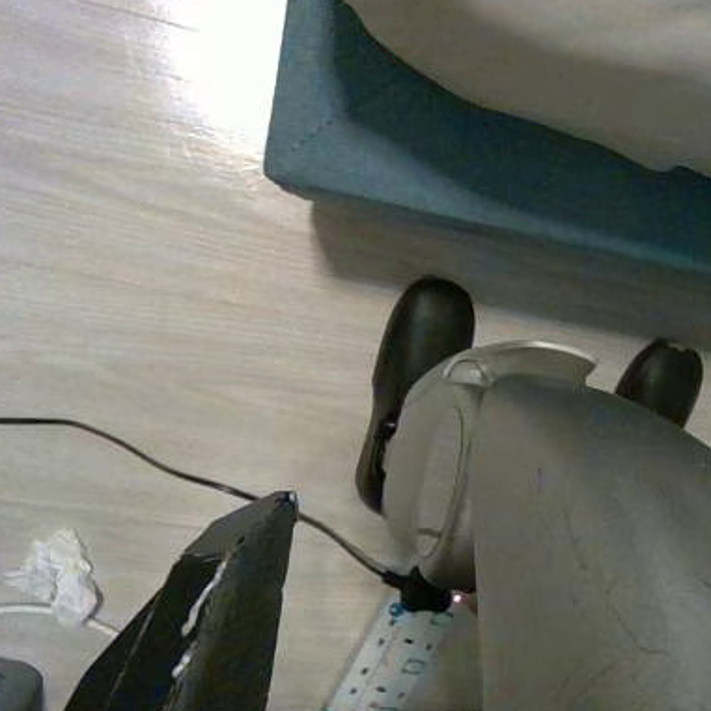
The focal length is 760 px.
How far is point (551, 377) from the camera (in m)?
0.30
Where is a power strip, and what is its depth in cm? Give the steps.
Pixel: (398, 650)
Edge pixels: (358, 647), (417, 680)
Apparent span = √((417 − 358)² + (680 − 647)²) = 68 px
Real span ≈ 5.8 cm
Depth = focal length × real span / apparent span = 760 × 5.8 / 68 = 64.8 cm
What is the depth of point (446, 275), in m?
0.60
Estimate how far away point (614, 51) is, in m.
0.23
